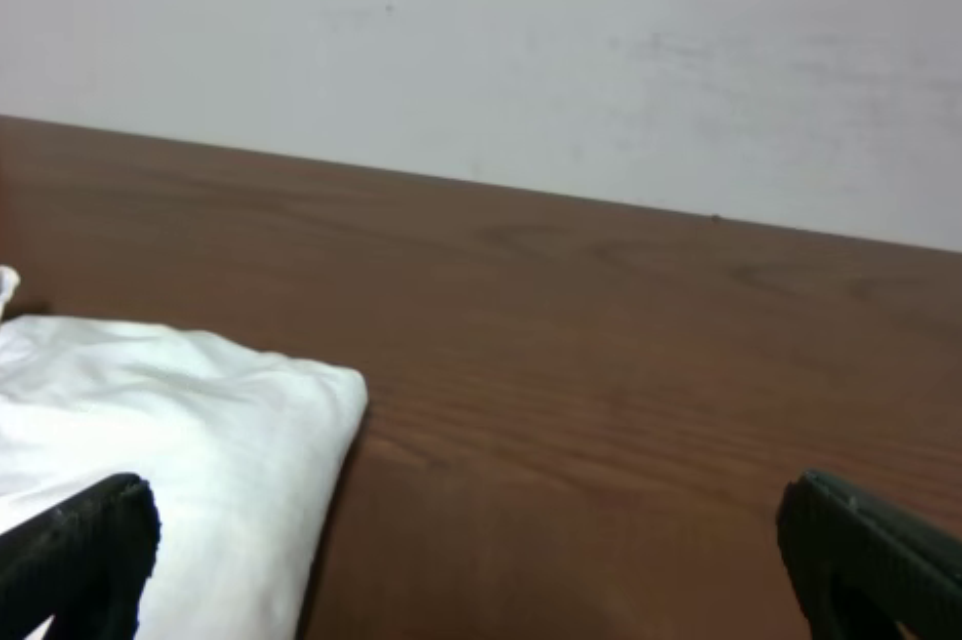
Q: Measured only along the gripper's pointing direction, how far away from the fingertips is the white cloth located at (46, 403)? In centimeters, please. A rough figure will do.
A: 16 cm more.
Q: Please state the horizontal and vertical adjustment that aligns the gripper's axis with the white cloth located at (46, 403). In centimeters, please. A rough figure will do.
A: You'd move 18 cm to the left and 10 cm down.
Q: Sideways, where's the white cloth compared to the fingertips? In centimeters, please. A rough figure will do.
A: Looks like 18 cm to the left.
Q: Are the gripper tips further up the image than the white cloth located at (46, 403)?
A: No.
